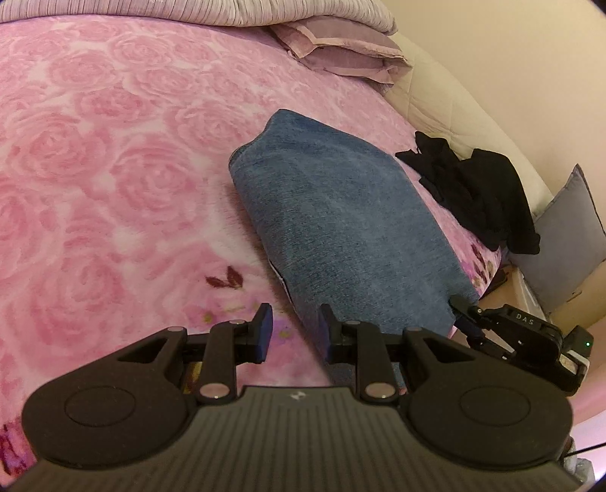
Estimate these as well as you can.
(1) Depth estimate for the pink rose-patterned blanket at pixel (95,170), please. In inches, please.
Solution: The camera sees the pink rose-patterned blanket at pixel (95,170) at a depth of 7.7 inches.
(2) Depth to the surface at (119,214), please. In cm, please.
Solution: Measured from the camera, the surface at (119,214) is 19.0 centimeters away.
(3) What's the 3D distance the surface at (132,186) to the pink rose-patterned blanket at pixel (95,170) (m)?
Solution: Taking depth into account, the surface at (132,186) and the pink rose-patterned blanket at pixel (95,170) are 0.042 meters apart.
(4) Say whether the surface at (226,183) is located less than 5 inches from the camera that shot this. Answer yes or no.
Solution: no
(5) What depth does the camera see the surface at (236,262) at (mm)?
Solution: Along the camera's viewing axis, the surface at (236,262) is 226 millimeters out.
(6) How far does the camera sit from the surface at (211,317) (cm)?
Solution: The surface at (211,317) lies at roughly 18.9 centimeters from the camera.
